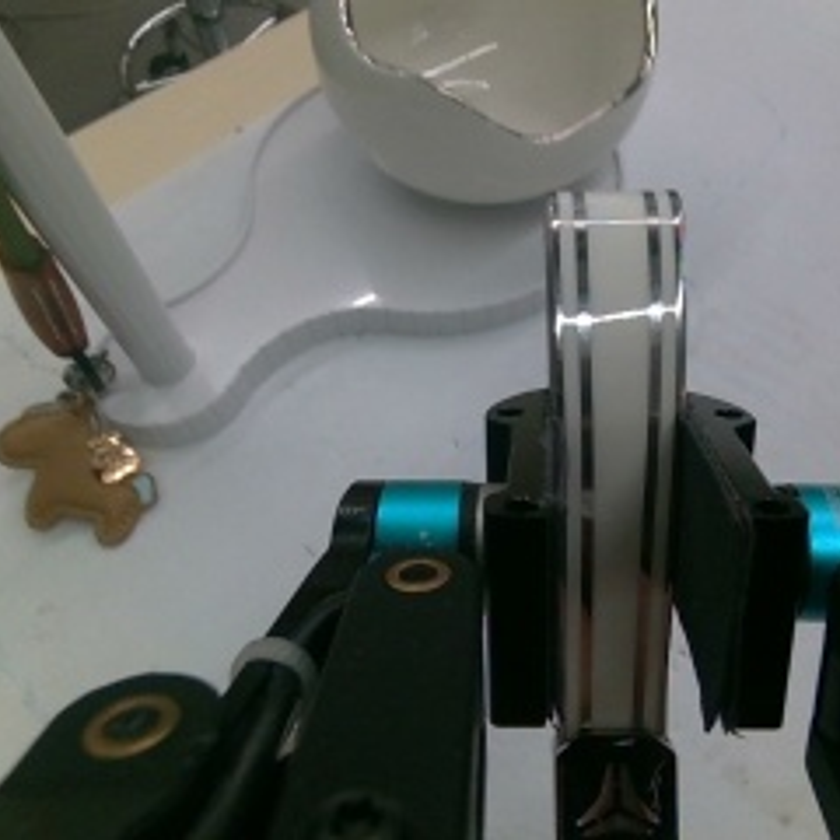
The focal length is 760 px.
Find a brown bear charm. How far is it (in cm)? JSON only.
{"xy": [92, 484], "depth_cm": 26.1}
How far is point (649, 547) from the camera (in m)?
0.087
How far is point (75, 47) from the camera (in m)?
1.421
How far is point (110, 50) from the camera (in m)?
1.421
